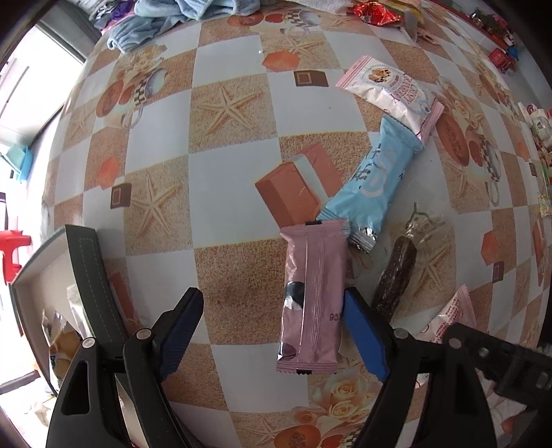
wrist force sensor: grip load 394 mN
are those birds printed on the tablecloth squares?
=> no, they're starfish
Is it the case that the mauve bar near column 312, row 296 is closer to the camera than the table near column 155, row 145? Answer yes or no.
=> yes
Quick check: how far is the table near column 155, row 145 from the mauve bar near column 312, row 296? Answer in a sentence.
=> The distance is about 155 mm.
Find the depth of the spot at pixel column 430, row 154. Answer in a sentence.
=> I'd estimate 122 mm.
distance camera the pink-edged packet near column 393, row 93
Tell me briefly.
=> Looks like 106 mm.
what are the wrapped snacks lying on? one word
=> tablecloth
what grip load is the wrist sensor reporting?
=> The wrist force sensor reports a grip load of 394 mN.
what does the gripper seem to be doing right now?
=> picking up a wrapped snack bar
